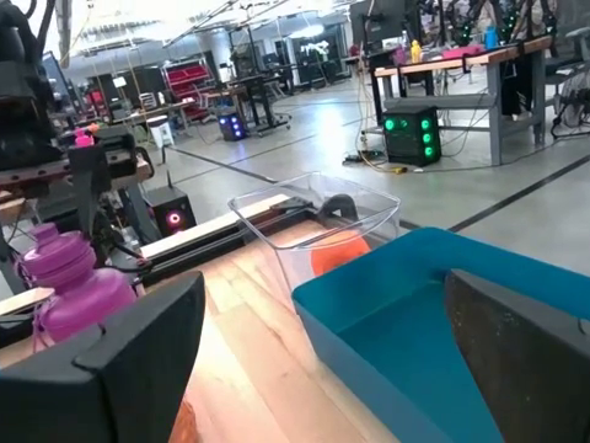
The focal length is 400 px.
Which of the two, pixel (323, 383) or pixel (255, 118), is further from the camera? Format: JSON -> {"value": "pixel (255, 118)"}
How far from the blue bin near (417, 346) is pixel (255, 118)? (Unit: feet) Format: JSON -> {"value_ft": 19}
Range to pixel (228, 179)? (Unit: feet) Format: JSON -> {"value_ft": 14}
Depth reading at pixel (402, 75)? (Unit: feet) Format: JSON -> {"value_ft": 12}
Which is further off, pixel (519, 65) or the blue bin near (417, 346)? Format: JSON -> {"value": "pixel (519, 65)"}
